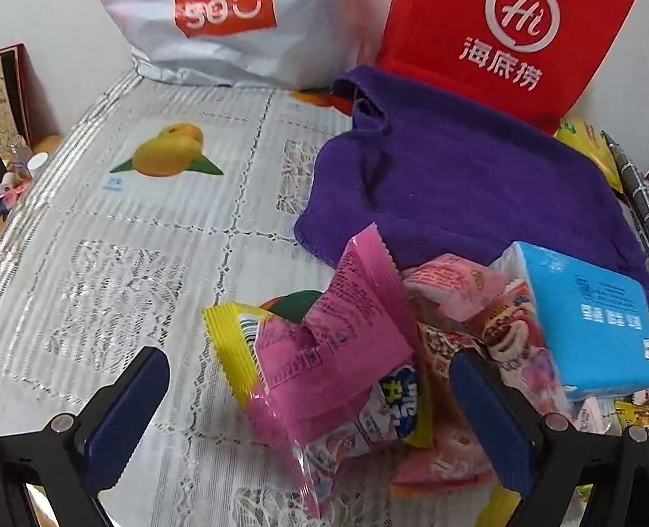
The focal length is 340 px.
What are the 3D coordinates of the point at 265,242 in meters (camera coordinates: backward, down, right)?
(-0.204, -0.012, -0.035)

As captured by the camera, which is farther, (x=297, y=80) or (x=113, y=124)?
(x=297, y=80)

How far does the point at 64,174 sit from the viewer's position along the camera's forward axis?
20.1cm

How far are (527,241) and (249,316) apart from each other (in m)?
0.236

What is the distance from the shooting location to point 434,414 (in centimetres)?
13.0

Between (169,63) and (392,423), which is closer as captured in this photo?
(392,423)

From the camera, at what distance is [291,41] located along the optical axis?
0.815 ft

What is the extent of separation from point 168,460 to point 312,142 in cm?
24.3

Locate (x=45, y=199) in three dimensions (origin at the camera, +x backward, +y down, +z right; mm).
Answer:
(-186, -46, -207)

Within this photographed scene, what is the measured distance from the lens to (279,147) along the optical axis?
0.831 ft

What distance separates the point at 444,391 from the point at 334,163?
14.0 centimetres

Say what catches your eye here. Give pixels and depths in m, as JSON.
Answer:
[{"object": "pink crinkled wrapper", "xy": [343, 340], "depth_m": 0.118}]

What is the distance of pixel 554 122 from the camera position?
310mm

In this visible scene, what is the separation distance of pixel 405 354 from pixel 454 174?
0.693 ft

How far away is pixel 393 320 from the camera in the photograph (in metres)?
0.134

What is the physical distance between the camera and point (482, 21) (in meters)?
0.238

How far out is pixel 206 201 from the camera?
0.694ft

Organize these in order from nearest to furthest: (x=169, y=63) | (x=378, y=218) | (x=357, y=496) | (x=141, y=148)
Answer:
(x=357, y=496) < (x=378, y=218) < (x=141, y=148) < (x=169, y=63)
